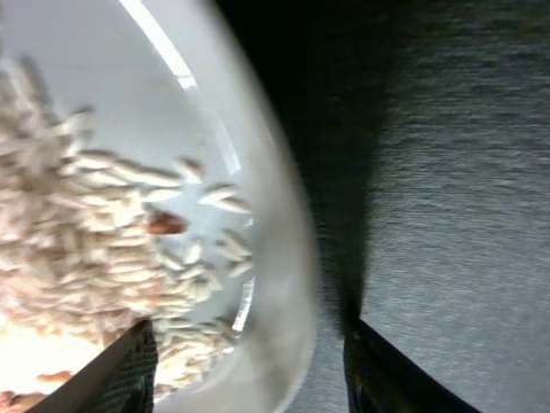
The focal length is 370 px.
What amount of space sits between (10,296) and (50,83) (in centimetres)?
4.9

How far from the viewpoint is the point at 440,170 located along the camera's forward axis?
0.231 feet

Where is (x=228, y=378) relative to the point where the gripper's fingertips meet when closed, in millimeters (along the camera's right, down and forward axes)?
(-7, 15, 10)

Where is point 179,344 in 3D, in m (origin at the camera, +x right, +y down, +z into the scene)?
(-0.025, 0.036, 0.095)

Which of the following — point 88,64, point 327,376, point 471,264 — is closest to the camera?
point 88,64

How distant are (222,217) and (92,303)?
0.037m

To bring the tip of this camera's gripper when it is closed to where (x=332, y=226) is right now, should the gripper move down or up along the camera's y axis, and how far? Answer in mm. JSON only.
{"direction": "up", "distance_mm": 30}

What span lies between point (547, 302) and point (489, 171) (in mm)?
41

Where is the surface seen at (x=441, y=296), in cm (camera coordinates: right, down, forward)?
(3.9, 2.1, 9.0)

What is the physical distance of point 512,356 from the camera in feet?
0.329

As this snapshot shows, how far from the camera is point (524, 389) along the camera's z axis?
0.108 metres

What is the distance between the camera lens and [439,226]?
0.078m

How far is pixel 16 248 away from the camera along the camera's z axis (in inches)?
2.87

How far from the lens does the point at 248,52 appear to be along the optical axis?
6.0 cm

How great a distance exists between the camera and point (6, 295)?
78mm

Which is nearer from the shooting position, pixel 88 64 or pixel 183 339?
pixel 88 64

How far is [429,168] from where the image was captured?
0.070m

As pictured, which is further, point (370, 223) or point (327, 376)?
point (327, 376)

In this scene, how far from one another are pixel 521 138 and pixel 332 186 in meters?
0.033

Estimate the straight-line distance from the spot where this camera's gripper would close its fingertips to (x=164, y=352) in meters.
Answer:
0.023

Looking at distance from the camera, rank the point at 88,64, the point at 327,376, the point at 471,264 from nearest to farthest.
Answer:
the point at 88,64 → the point at 471,264 → the point at 327,376

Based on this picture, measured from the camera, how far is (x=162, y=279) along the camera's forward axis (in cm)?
8.2

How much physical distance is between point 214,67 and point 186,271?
0.044 meters

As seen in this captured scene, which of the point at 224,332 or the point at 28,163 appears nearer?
the point at 28,163

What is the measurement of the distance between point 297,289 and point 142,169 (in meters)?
0.044

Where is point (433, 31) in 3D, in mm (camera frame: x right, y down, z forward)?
(24, -26, 57)

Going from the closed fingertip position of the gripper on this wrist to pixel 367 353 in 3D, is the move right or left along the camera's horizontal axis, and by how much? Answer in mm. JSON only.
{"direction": "right", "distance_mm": 26}
